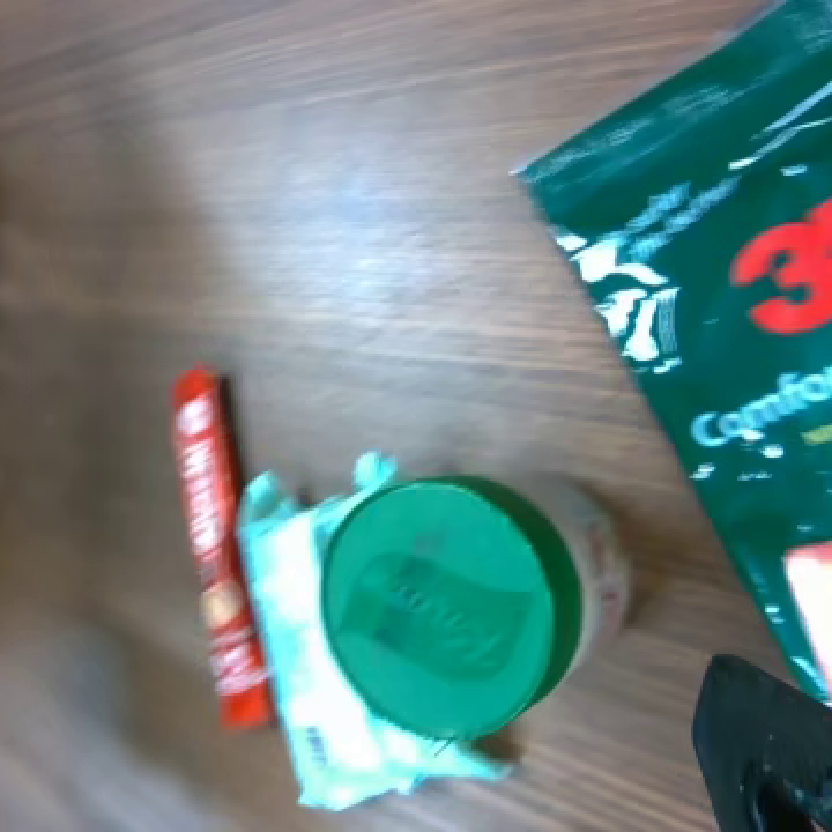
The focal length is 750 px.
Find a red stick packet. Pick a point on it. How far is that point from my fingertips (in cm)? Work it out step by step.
Where the fingertips would meet: pixel (333, 688), depth ≈ 9.5 cm
Red stick packet: pixel (199, 426), depth ≈ 33.5 cm
Forward = object depth − fingertip depth = 33.5 − 9.5 = 24.0 cm
Right of the fingertips ≈ -6.0 cm
Down from the fingertips ≈ -2.9 cm
Total distance = √(forward² + right² + down²) = √(24.0² + (-6.0)² + (-2.9)²) = 24.9 cm
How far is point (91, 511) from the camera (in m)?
0.388
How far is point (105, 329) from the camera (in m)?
0.389
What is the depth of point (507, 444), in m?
0.266
